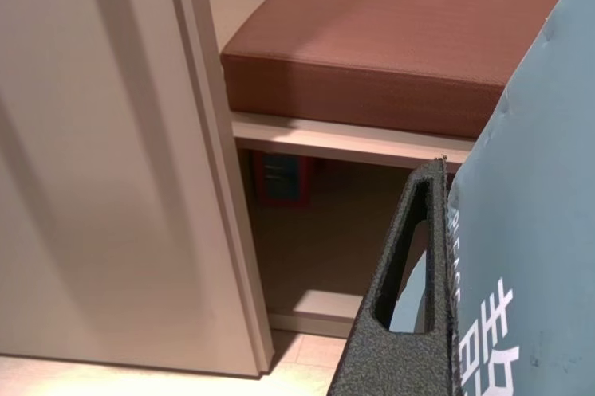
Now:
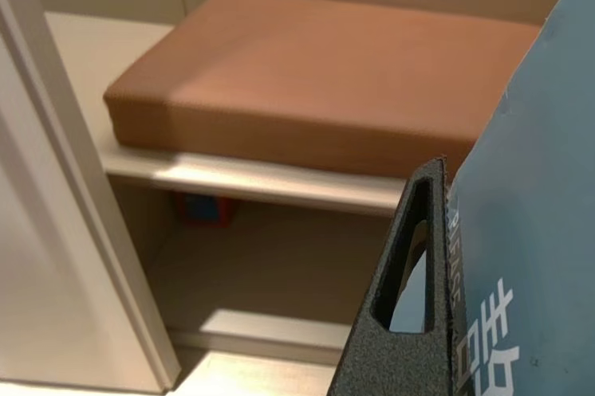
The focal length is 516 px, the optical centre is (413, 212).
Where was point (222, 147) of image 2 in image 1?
[343, 111]
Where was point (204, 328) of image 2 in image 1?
[297, 309]
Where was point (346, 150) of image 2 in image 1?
[478, 112]
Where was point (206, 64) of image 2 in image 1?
[319, 26]
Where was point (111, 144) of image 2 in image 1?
[226, 108]
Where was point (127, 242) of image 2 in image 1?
[245, 213]
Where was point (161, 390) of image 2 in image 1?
[257, 374]
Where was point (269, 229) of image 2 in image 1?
[348, 208]
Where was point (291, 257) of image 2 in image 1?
[376, 237]
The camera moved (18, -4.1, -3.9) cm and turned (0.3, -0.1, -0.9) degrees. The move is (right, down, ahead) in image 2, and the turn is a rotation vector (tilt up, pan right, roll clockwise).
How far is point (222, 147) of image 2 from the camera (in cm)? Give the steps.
Match in image 1: (343, 111)
Lens distortion: small
Corrected for the turn = (343, 111) rotated by (-0.3, 0.1, 0.9) degrees = (346, 113)
Shift in x = 346 - 222 = 124 px
Pixels from centre = 346 - 413 = -67 px
Depth = (focal length * move right - pixels from centre * move ahead) / shift = (516 * 18 - (-67) * (-3.9)) / 124 = (9288 - 261.3) / 124 = 9026.7 / 124 = 72.8 cm
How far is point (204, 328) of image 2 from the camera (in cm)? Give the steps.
Match in image 1: (297, 309)
Lens distortion: small
Corrected for the turn = (297, 309) rotated by (-0.3, 0.1, 0.9) degrees = (296, 310)
Shift in x = 296 - 204 = 92 px
Pixels from centre = 296 - 413 = -117 px
Depth = (focal length * move right - pixels from centre * move ahead) / shift = (516 * 18 - (-117) * (-3.9)) / 92 = (9288 - 456.3) / 92 = 8831.7 / 92 = 96.0 cm
